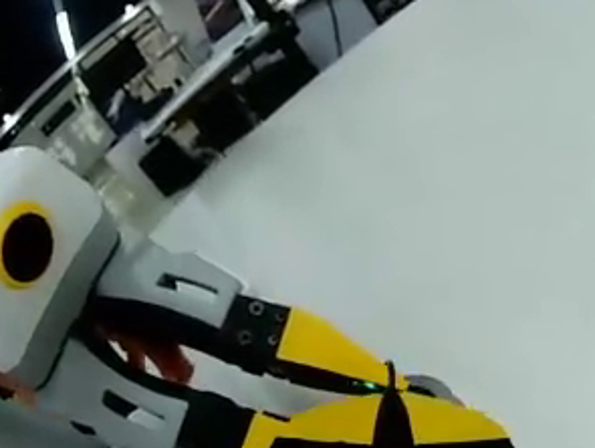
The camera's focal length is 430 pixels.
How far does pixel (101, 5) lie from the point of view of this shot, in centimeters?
About 373.7cm from the camera.
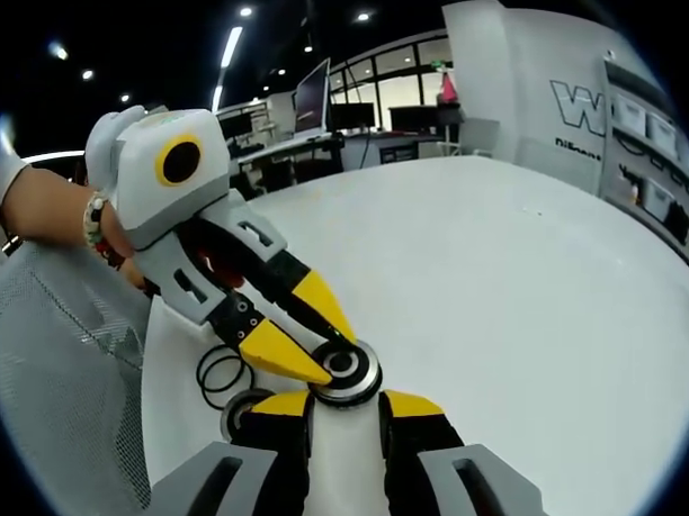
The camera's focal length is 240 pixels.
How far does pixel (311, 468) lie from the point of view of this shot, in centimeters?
About 8.6cm from the camera.
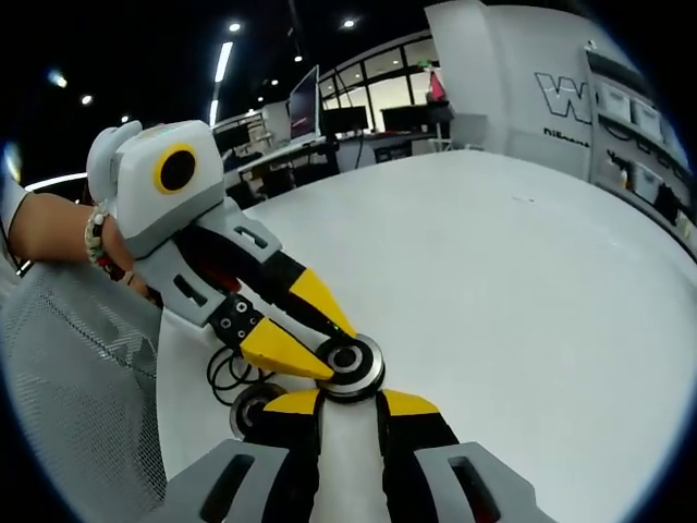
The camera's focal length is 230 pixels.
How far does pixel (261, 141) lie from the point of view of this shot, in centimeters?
About 308.1cm from the camera.
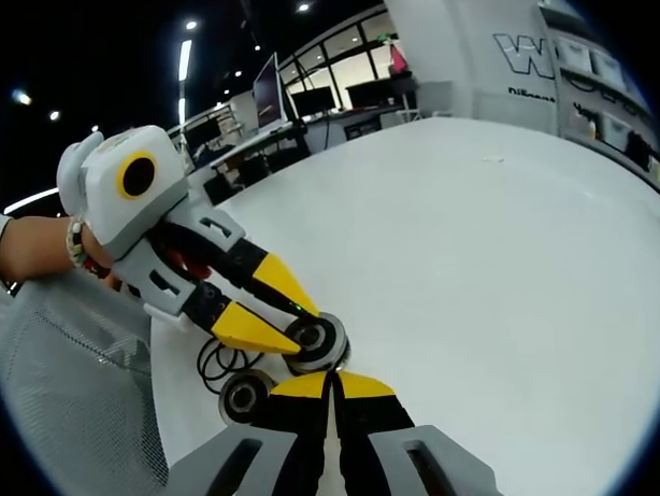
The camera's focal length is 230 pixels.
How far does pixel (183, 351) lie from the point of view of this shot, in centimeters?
About 16.5cm from the camera.
